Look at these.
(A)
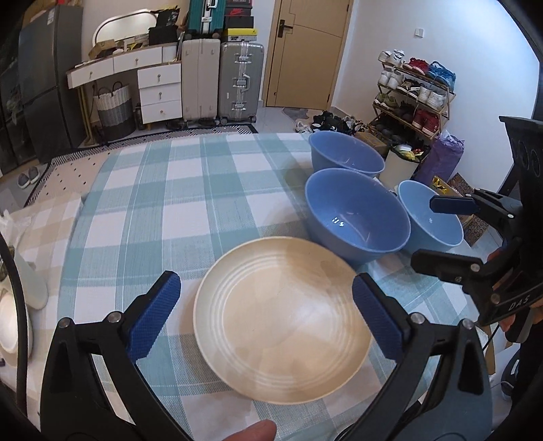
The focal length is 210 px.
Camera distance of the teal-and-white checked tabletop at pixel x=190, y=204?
0.425 m

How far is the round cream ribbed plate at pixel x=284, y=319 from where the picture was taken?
0.265 m

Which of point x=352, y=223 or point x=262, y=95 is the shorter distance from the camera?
point x=352, y=223

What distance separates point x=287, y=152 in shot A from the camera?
0.638 m

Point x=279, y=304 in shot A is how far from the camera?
0.282 m

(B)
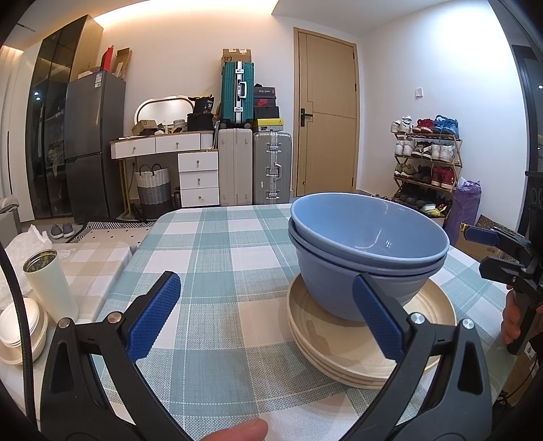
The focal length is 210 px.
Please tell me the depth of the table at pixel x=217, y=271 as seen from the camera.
0.364 m

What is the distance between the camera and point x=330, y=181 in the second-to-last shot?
0.399 m

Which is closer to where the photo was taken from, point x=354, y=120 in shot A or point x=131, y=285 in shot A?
point x=131, y=285 in shot A

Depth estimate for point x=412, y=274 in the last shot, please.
0.140 m

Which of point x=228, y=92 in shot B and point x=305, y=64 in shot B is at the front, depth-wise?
point x=228, y=92 in shot B

